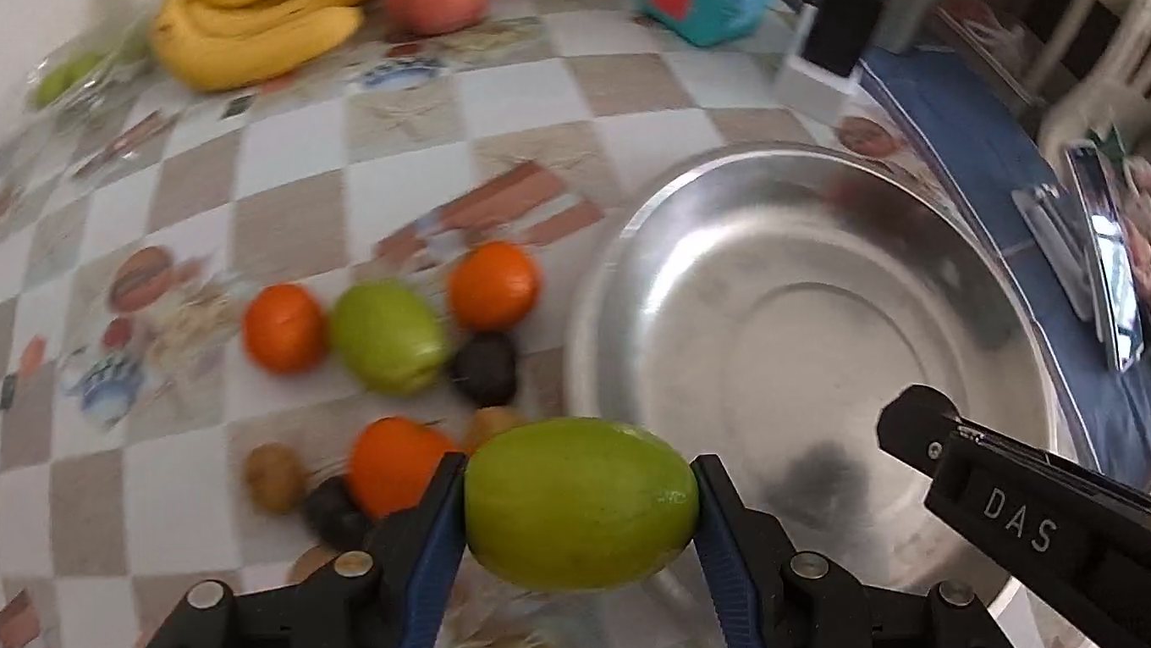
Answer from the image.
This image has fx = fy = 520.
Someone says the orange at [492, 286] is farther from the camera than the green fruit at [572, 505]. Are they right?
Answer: yes
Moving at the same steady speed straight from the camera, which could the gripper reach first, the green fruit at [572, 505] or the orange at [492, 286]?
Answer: the green fruit
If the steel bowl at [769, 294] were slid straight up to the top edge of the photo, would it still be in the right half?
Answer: yes
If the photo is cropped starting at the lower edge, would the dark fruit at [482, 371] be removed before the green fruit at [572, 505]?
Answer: no
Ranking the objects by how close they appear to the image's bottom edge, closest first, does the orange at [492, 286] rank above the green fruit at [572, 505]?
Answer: no
